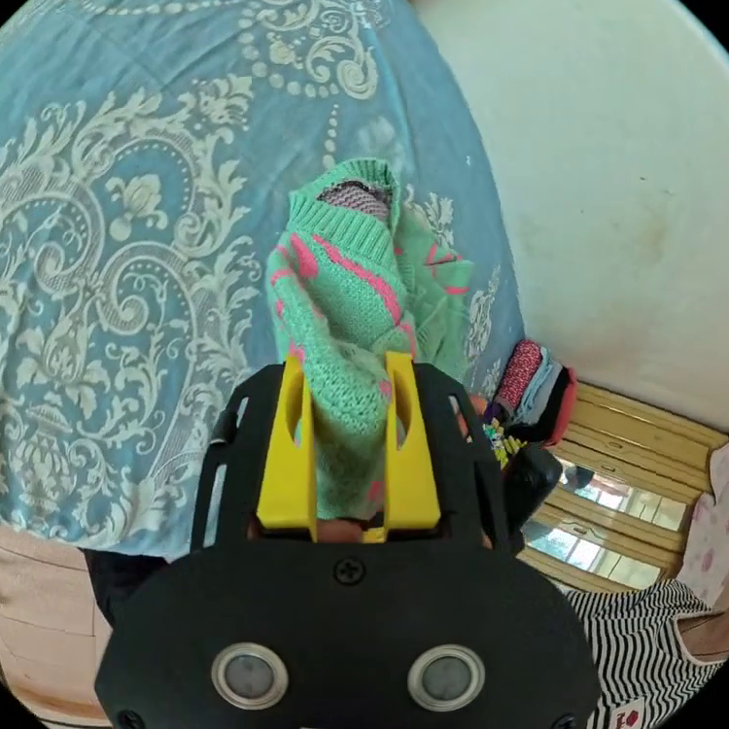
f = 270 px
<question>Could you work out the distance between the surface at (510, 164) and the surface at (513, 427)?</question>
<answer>110.6 centimetres</answer>
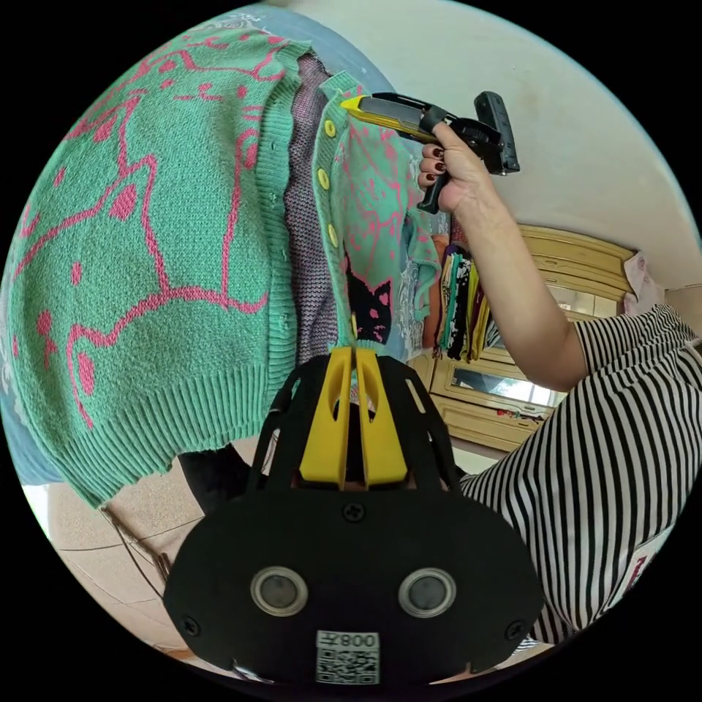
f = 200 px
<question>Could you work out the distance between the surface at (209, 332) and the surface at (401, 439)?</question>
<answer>17.0 centimetres</answer>
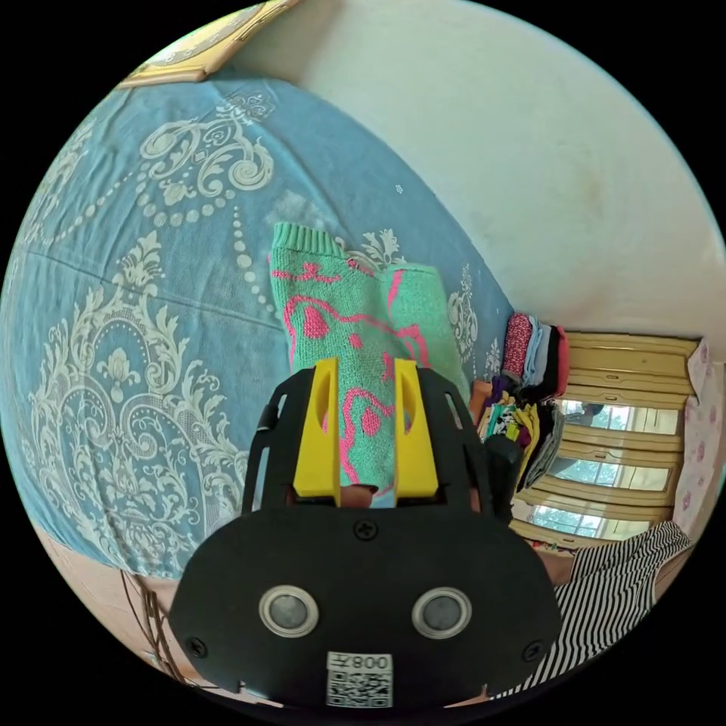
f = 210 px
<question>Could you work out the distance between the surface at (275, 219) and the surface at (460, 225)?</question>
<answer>69.2 centimetres</answer>
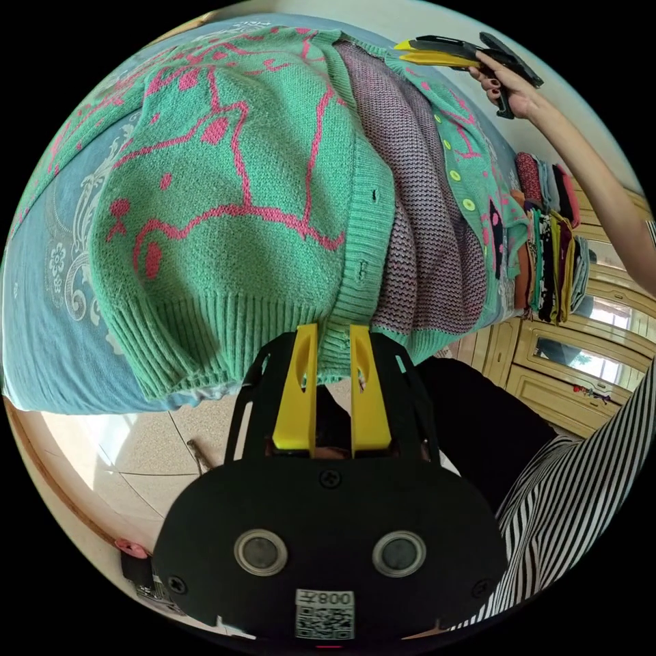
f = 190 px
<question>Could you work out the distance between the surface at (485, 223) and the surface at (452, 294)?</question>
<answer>16.5 centimetres</answer>
